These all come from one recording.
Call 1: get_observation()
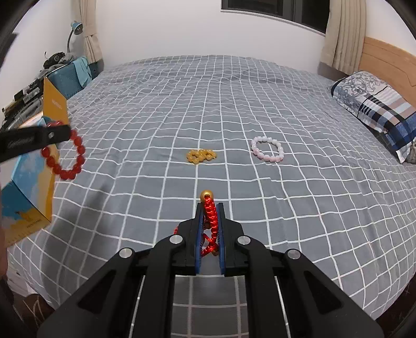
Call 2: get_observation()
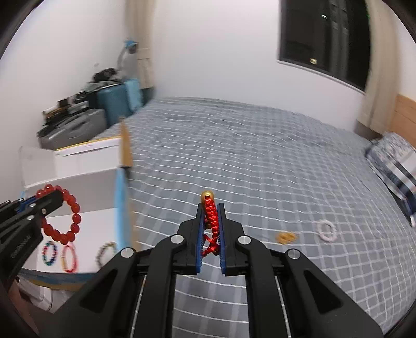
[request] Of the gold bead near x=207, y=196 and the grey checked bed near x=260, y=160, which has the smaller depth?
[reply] I'd say the gold bead.
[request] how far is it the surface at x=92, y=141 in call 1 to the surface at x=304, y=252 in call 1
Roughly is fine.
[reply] I'd say 480 millimetres.
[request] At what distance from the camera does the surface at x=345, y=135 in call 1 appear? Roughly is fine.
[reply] Somewhere near 378 millimetres.
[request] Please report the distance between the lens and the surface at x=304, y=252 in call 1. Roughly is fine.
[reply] Close to 166 millimetres.
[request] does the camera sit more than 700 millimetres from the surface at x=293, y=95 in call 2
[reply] Yes.
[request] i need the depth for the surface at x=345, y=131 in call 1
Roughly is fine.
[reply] Depth: 399 millimetres.
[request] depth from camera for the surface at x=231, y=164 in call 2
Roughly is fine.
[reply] Estimated at 583 millimetres.
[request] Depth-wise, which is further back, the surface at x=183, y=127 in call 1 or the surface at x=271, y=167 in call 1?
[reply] The surface at x=183, y=127 in call 1 is further away.
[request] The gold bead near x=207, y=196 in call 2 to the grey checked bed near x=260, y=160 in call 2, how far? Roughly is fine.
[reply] Around 546 millimetres.
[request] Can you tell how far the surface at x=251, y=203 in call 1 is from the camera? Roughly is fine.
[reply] About 222 millimetres from the camera.
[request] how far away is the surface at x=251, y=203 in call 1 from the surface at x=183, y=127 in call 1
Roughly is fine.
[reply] ~233 millimetres
